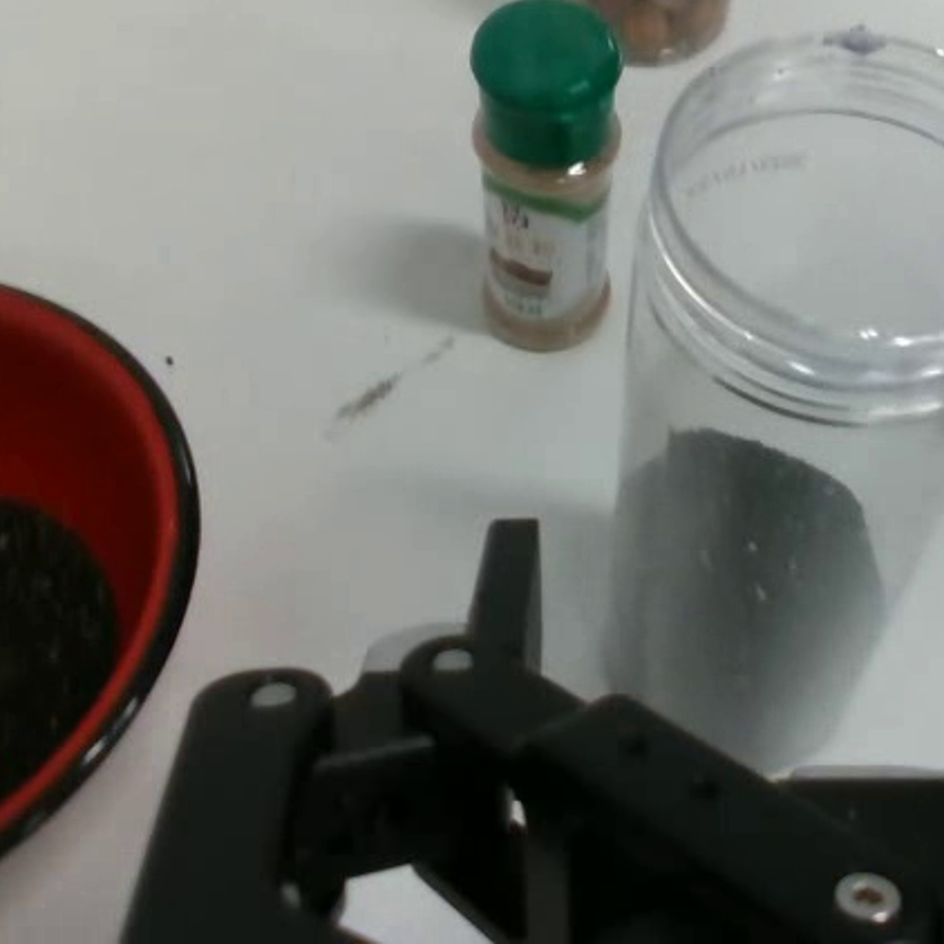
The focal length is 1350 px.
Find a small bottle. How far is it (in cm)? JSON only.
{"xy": [544, 59], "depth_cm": 31.7}
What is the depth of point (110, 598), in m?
0.334
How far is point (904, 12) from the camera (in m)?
0.482
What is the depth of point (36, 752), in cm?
30.4
